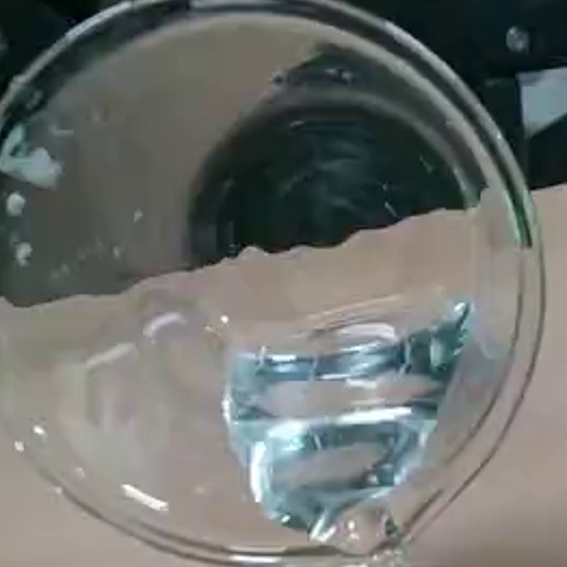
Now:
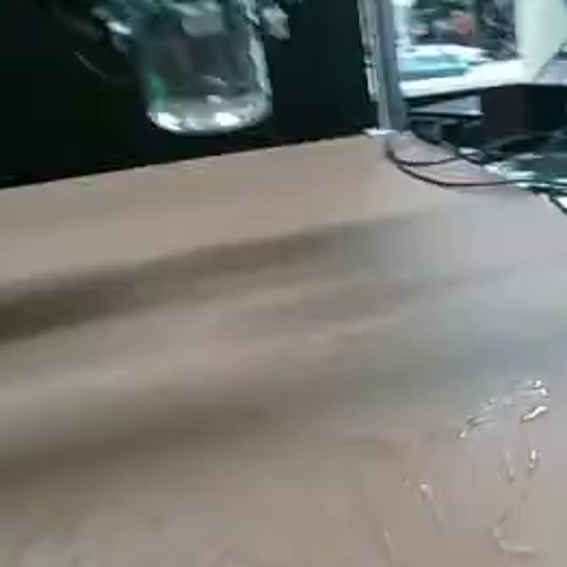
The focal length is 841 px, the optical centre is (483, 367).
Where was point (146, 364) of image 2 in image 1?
[444, 508]
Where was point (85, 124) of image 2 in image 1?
hidden
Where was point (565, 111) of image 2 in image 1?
out of view
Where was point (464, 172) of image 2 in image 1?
out of view
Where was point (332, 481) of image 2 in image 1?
out of view
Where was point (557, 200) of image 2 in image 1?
out of view
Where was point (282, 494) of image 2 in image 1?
out of view
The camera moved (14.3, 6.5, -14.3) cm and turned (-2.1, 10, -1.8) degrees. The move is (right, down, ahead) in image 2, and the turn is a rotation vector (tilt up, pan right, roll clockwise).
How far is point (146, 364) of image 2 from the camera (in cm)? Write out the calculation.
Same point in image 1: (444, 508)
Lens distortion: small
With the camera's turn undone = (444, 508) rotated by (2.1, -10, 1.8) degrees = (291, 476)
Shift in x = 291 - 146 = 145 px
Pixels from centre = 291 - 483 = -192 px
Depth = (focal length × move right - pixels from centre × move ahead) / shift = (841 × 14.3 - (-192) × (-14.3)) / 145 = (12026.3 - 2745.6) / 145 = 9280.7 / 145 = 64.0 cm
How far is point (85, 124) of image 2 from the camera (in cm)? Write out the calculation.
Same point in image 1: hidden, so can't triangulate
Depth ≈ 132.5 cm
